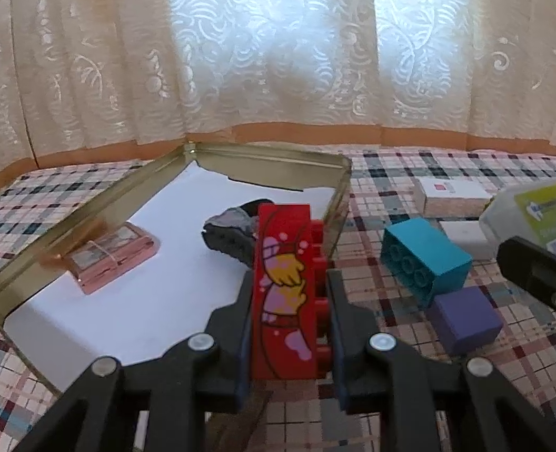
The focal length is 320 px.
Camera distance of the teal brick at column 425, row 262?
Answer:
0.199 m
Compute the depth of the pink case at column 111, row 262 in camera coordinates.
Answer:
0.225 m
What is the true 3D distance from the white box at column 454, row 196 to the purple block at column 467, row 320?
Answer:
0.154 m
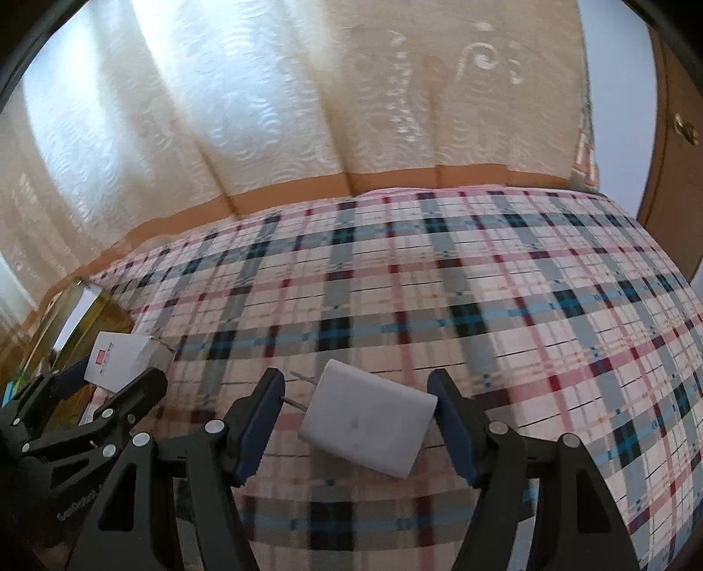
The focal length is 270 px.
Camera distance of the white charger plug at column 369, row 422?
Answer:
0.095 m
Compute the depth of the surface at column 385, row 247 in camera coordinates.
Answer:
0.218 m
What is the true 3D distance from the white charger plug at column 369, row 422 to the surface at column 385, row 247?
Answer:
0.154 m
